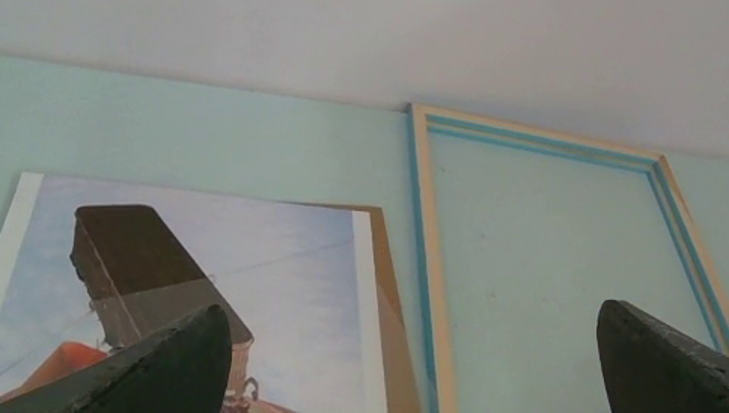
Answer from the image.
### Which is farther from the spot the photo was taken from, the surface at [226, 341] or the surface at [332, 332]?
(a) the surface at [226, 341] (b) the surface at [332, 332]
(b) the surface at [332, 332]

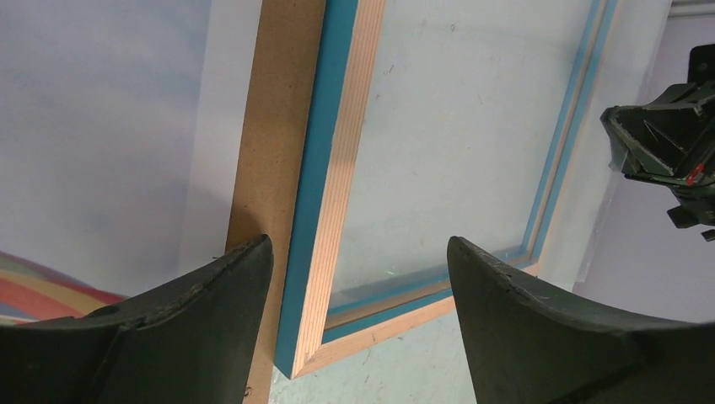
### Which is farther from the spot the photo was taken from, the surface at [269, 143] or the surface at [125, 331]?
(a) the surface at [125, 331] (b) the surface at [269, 143]
(b) the surface at [269, 143]

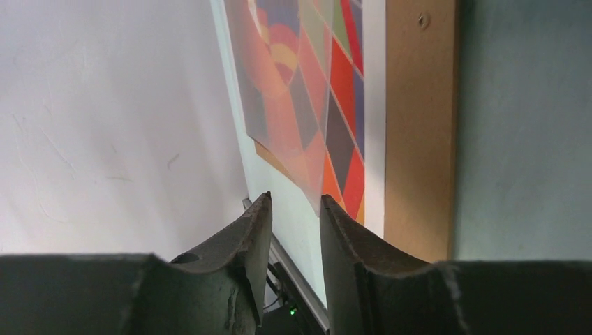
### Which is farther from the spot the photo was taken from, the surface at [276, 203] or the surface at [256, 176]?
(a) the surface at [276, 203] (b) the surface at [256, 176]
(b) the surface at [256, 176]

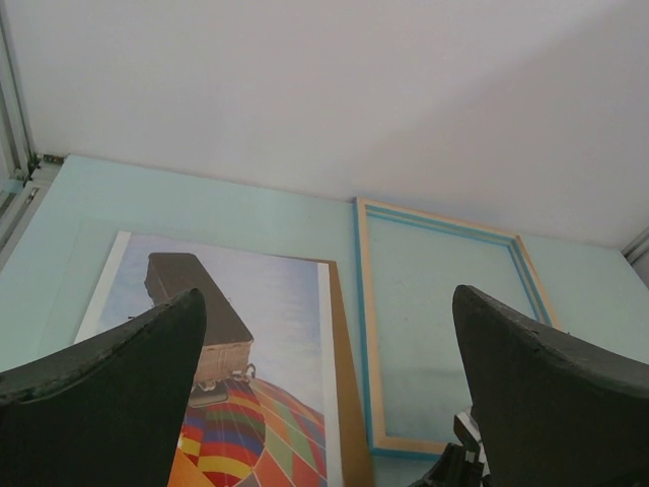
### Which is farther from the spot the photo was taken from, the surface at [163, 198] or the surface at [115, 334]?
(a) the surface at [163, 198] (b) the surface at [115, 334]
(a) the surface at [163, 198]

